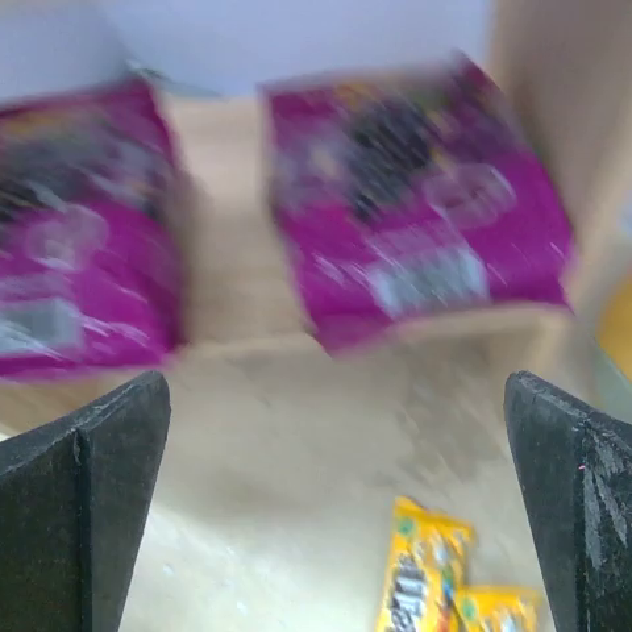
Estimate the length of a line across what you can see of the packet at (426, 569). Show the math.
Real size ~ 5.8 cm
Edge pixels: (388, 563), (463, 575)
Apparent size = sqrt((463 - 388)**2 + (575 - 563)**2) = 76 px
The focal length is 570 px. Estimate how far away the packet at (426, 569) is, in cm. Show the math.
Distance from the camera = focal length * real size / apparent size = 570 * 5.8 / 76 = 43.5 cm
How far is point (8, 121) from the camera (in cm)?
32.1
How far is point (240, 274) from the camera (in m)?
0.336
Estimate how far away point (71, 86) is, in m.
0.724
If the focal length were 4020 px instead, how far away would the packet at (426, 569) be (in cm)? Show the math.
Distance from the camera = focal length * real size / apparent size = 4020 * 5.8 / 76 = 306.8 cm
